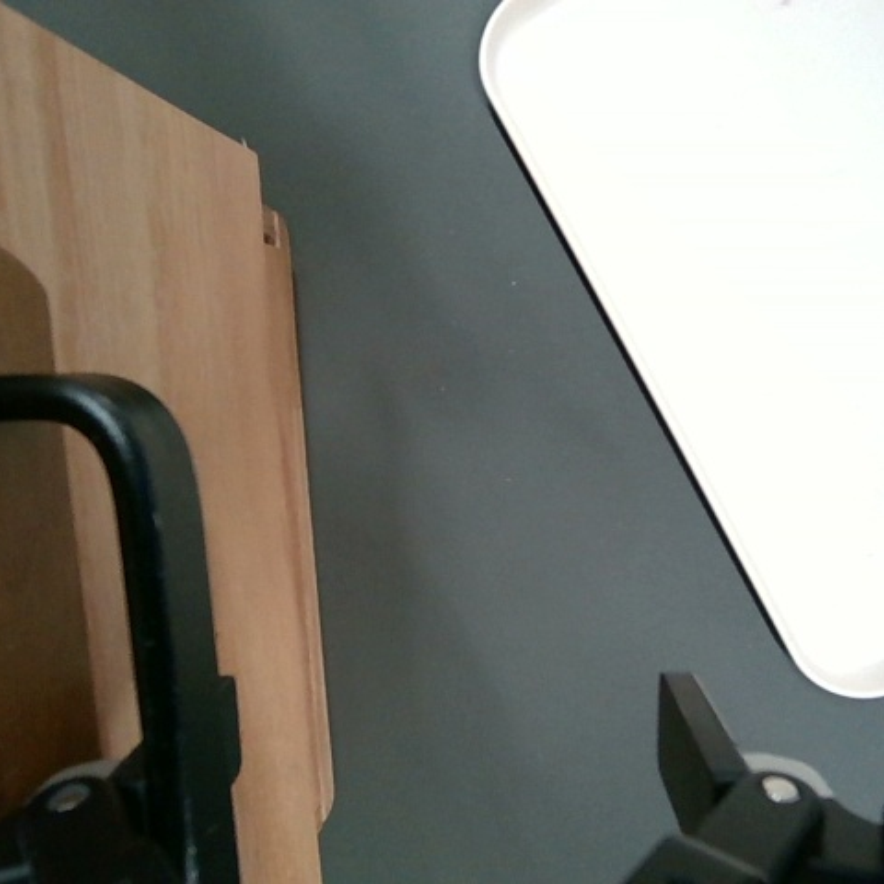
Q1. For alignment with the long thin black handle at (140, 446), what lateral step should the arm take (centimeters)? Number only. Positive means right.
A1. -4.1

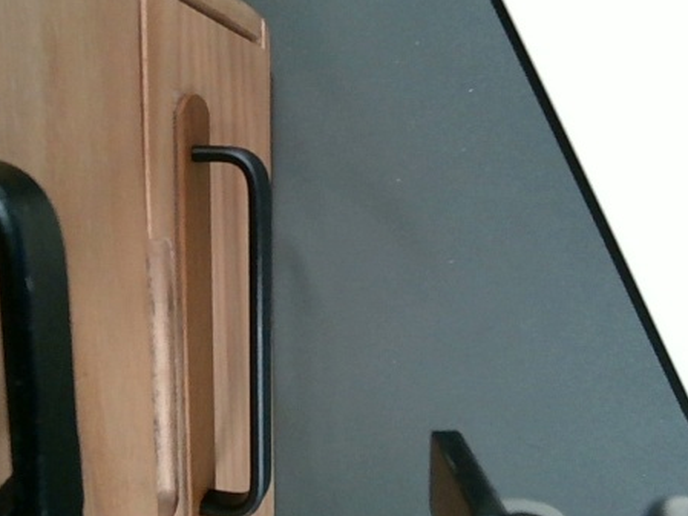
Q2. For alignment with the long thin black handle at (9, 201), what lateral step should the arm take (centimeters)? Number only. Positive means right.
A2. -3.8

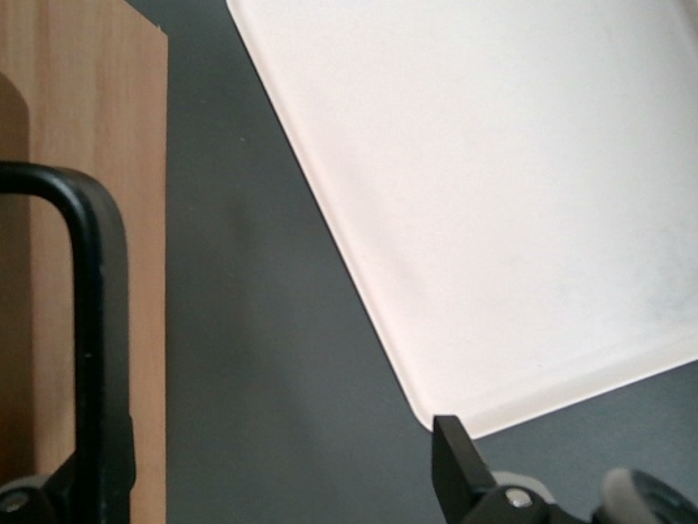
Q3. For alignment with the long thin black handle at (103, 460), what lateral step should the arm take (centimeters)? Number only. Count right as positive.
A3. -3.5

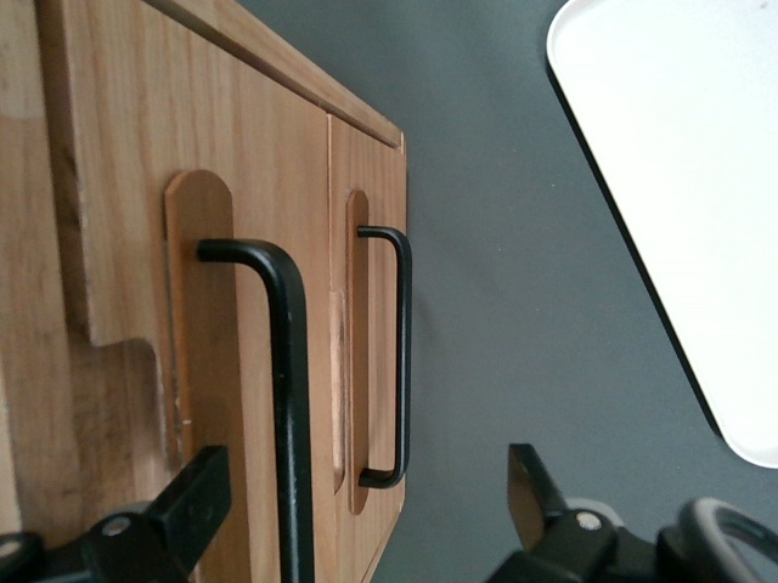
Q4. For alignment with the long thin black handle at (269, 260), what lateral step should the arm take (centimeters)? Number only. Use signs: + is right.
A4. -2.7

